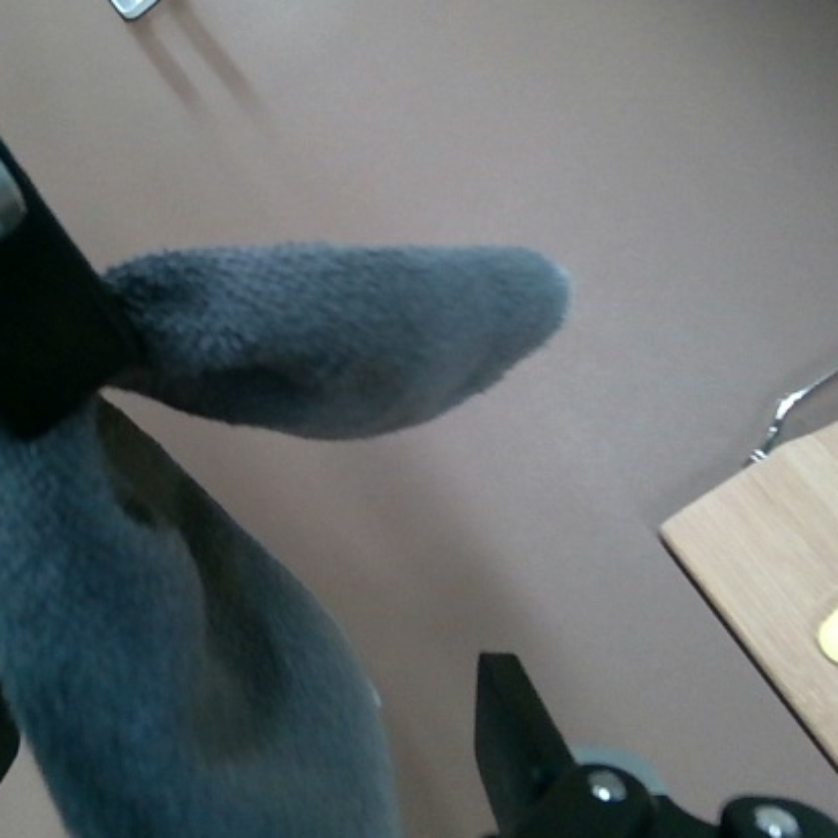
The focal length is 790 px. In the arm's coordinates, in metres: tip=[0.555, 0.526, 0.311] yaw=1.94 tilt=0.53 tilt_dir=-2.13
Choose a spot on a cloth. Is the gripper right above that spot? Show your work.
Cloth: pixel (183, 664)
Spot straight below the gripper: (255, 666)
Gap right in the picture ≈ 0.006 m (measured parallel to the ground, though from here the point appears left of the landing spot)
Gap up in the picture ≈ 0.003 m
Picture right, in the arm's axes = (cos(yaw), sin(yaw)) = (cos(1.94), sin(1.94)) = (-0.361, 0.933)
Picture up, in the arm's axes = (-sin(yaw), cos(yaw)) = (-0.933, -0.361)
Move = gap right × picture right + gap up × picture up = 0.006 × (-0.361, 0.933) + 0.003 × (-0.933, -0.361) = (-0.005, 0.005) m
New position = tip + move = (0.555, 0.526) + (-0.005, 0.005) = (0.550, 0.531) m
Length of the move = √((-0.005)² + 0.005²) = 0.007 m
Lined up (within 0.02 m)? 0.007 < 0.02, so yes
